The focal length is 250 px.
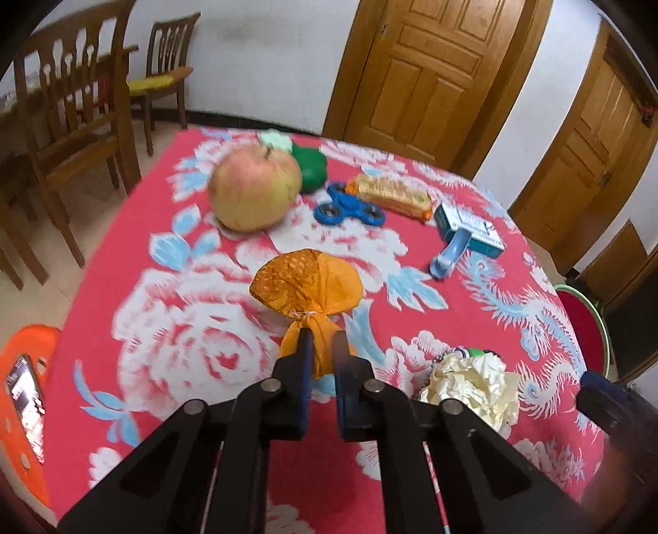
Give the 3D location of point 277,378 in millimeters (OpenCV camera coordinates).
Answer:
(-17, 38, 84)

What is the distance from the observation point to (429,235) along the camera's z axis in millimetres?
257

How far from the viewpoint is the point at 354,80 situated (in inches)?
47.99

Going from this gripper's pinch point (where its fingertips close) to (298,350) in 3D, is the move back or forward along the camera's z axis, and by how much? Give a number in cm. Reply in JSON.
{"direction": "back", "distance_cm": 3.1}

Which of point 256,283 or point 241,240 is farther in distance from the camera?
point 241,240

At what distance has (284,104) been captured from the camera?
4.287ft

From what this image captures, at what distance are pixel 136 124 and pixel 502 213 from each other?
8.214 ft

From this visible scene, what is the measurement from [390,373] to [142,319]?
169 millimetres

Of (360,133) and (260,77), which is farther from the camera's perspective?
(360,133)

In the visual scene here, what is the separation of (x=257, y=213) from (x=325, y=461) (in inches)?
6.49

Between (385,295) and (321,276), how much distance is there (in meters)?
0.085

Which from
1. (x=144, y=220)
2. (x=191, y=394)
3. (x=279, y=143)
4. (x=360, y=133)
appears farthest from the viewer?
(x=360, y=133)

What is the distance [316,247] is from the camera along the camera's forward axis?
0.207 m

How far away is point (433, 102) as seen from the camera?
1.232m

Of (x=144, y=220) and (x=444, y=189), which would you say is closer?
(x=144, y=220)

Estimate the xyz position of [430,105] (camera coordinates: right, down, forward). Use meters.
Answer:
(0.669, -1.060, 1.260)

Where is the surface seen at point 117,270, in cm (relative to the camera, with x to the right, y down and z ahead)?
(-16.3, -0.1, 14.9)

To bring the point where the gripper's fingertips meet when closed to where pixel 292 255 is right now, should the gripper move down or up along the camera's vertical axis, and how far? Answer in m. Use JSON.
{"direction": "up", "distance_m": 0.043}

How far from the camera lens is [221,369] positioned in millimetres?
132

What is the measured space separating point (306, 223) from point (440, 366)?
159mm

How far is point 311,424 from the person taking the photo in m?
0.124

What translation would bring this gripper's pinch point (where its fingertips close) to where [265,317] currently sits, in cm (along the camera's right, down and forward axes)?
(-3.9, -0.5, 2.9)

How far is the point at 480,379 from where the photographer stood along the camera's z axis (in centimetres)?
11.0

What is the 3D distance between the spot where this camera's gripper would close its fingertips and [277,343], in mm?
37

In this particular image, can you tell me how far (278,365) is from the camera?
0.299 feet

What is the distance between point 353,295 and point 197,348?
3.91 inches

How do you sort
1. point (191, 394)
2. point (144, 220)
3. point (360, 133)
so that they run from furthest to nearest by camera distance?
point (360, 133) > point (144, 220) > point (191, 394)
